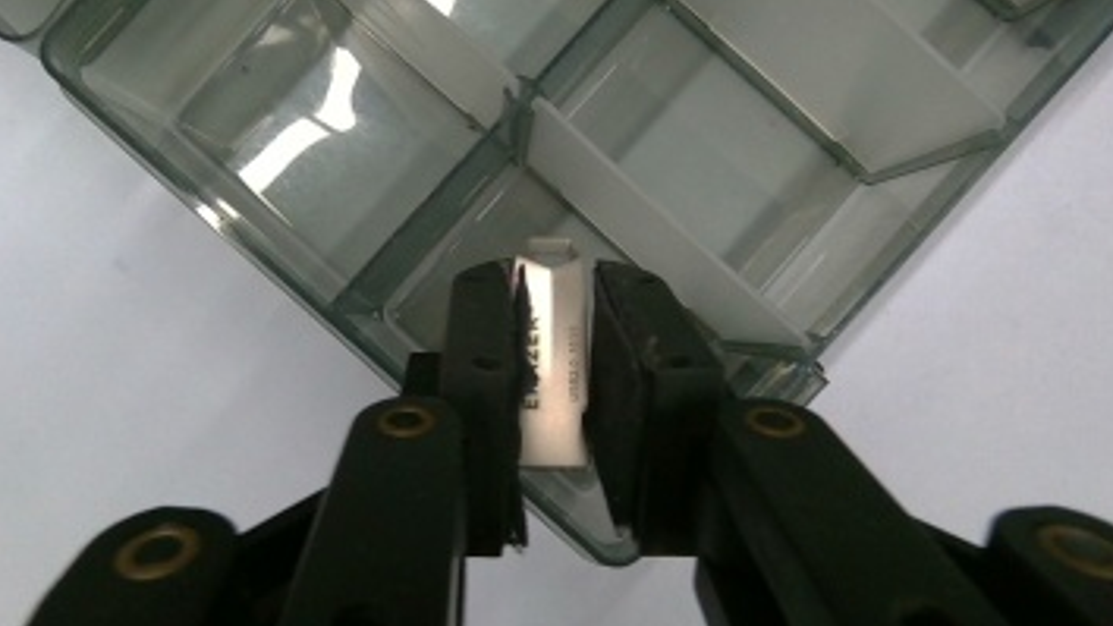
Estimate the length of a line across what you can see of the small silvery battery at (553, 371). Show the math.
Real size ≈ 2.8 cm
Endpoints: (553, 268), (553, 467)
Size in the image = 467 − 268 = 199 px
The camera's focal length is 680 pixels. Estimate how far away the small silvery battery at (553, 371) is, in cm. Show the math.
Distance from the camera = focal length × real size ÷ size in the image = 680 × 2.8 ÷ 199 = 9.6 cm
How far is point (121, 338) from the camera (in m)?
0.150
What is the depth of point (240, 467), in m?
0.150
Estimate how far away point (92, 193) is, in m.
0.150
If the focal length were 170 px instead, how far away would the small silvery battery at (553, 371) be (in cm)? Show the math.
Distance from the camera = focal length × real size ÷ size in the image = 170 × 2.8 ÷ 199 = 2.4 cm
